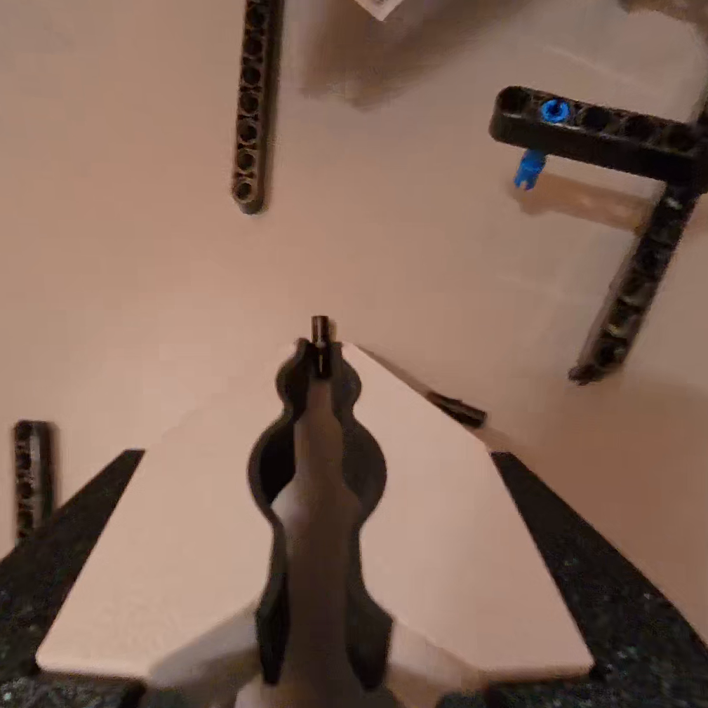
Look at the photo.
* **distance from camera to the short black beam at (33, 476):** 5.8 inches
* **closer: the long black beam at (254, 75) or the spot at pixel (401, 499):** The spot at pixel (401, 499)
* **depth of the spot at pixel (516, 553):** 3.1 inches
